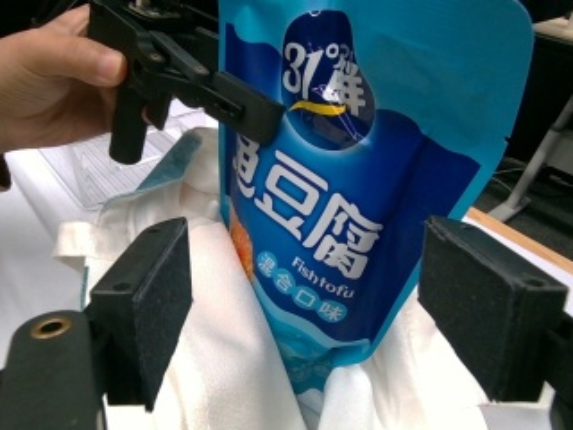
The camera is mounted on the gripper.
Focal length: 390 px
What's the length of the vector from the bag at (215,357) to the spot at pixel (156,255)? A rough figure will do.
13cm
Please compare the spot at pixel (11,289) and the spot at pixel (450,106) and say which is nearer to the camera.
The spot at pixel (450,106)
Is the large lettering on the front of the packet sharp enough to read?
Yes, the large lettering is clear enough to read.
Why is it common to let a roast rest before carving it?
Resting helps the meat hold on to its juices, so less runs out when it is cut.
Where along the depth axis is the bag at (215,357), counting from the camera? A rough figure will do.
19cm
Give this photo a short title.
Snack Packet Above White Fabric
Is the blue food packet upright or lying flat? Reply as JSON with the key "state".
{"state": "upright"}
Tell me the distance from the viewpoint to the point at (341,180). A rough figure will do.
19cm
